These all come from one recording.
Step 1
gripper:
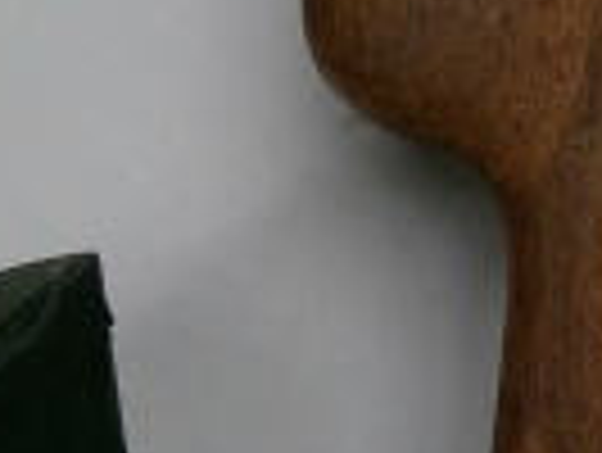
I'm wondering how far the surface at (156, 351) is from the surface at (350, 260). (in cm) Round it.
I'd say 3 cm.
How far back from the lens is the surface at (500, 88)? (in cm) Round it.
Somewhere near 14 cm.
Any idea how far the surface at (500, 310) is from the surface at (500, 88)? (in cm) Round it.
Close to 4 cm.
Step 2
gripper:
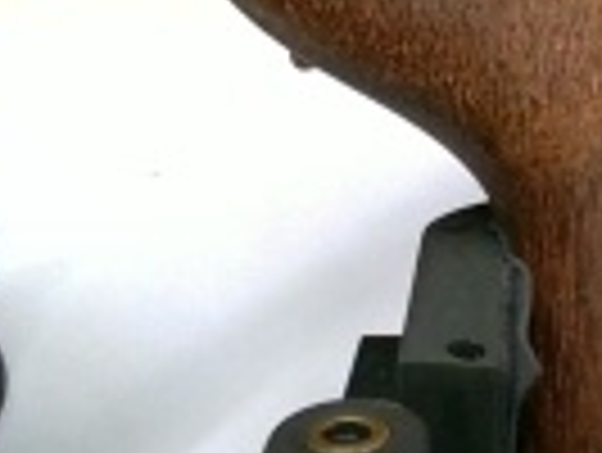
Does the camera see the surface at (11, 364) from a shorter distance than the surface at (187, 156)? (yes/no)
Yes.
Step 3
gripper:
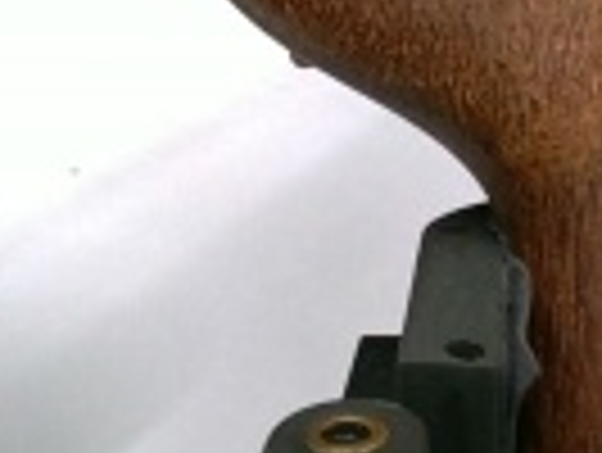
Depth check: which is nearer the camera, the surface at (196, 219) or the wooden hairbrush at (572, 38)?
The wooden hairbrush at (572, 38) is in front.
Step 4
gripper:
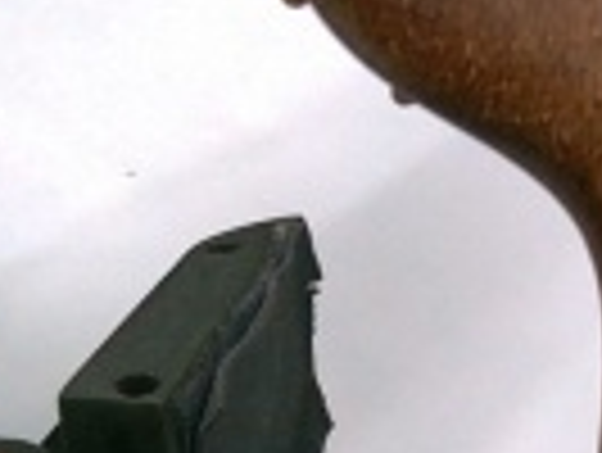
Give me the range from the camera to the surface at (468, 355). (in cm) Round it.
Depth: 31 cm.
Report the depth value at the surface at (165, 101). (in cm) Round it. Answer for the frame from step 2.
Approximately 43 cm.
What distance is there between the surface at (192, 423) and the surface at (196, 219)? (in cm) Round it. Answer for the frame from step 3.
I'd say 9 cm.
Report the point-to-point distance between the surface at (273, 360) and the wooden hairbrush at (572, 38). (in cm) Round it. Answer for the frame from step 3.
24 cm
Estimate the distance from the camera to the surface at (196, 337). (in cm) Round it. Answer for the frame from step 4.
The camera is 8 cm from the surface at (196, 337).
